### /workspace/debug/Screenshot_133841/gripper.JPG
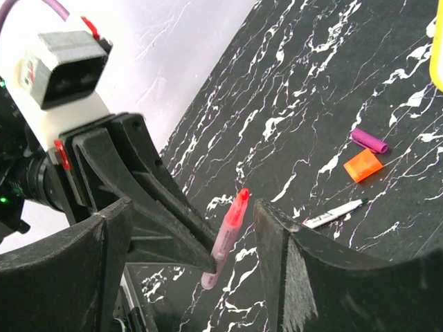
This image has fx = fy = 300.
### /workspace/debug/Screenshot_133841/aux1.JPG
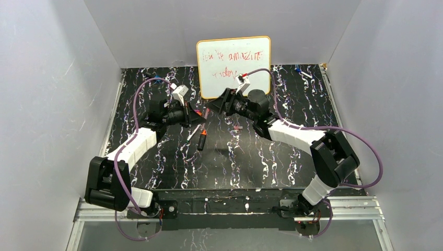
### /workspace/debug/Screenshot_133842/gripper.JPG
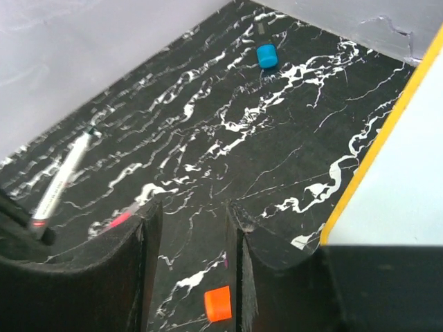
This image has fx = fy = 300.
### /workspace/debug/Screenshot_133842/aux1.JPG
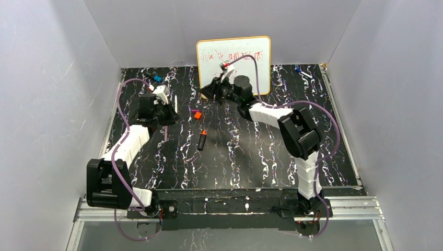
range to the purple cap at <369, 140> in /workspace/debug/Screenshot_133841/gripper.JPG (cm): 33.1
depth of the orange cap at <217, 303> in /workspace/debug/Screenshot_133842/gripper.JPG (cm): 26.3
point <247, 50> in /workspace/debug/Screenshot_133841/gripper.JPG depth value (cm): 59.1
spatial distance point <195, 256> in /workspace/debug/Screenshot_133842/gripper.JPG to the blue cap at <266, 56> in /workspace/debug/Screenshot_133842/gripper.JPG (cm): 29.0
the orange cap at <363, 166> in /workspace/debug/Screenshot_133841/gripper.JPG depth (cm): 32.1
